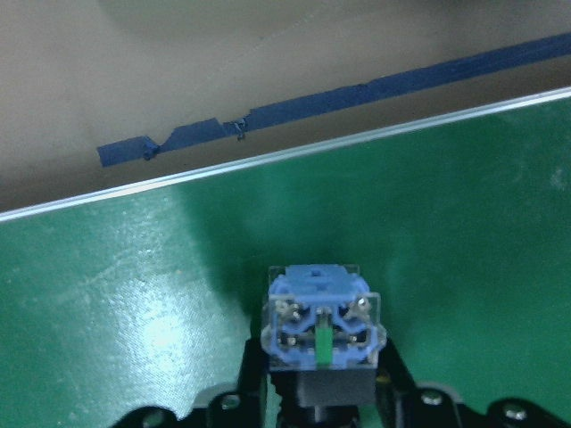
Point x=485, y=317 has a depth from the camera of 15.3 cm.
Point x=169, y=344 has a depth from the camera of 15.2 cm.
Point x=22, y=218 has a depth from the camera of 13.7 cm.
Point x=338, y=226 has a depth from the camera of 14.3 cm.
